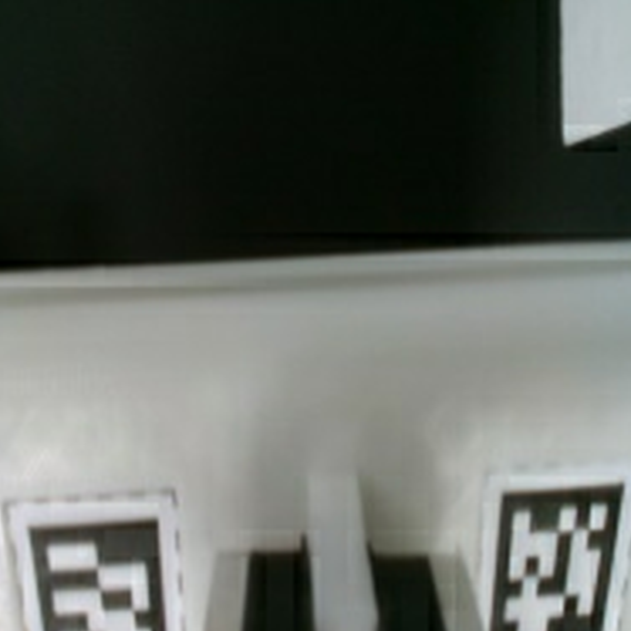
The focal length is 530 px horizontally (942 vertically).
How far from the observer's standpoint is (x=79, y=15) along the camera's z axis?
12.4 cm

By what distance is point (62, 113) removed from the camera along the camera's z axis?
128 millimetres

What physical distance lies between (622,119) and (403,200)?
5.7 centimetres

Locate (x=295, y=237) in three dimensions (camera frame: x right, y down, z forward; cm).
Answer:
(-0.5, -1.2, 14.0)

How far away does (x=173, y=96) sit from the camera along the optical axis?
0.130 meters

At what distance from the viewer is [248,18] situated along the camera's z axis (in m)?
0.127

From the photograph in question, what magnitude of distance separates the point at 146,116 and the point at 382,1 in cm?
6.0

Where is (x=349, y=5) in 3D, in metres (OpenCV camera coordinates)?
(0.008, -0.042, 0.129)

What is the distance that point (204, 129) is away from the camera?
132 millimetres

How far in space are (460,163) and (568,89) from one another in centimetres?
2.8

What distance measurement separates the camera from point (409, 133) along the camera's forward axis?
13.7cm

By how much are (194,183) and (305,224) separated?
1.15 inches

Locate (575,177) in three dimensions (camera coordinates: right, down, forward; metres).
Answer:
(0.068, -0.020, 0.143)

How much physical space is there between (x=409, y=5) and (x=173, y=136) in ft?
0.200

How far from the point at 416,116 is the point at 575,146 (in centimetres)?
4.2

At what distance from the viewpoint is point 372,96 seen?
0.440 feet

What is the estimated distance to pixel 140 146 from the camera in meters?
0.132

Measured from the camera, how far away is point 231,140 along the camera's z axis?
133 mm
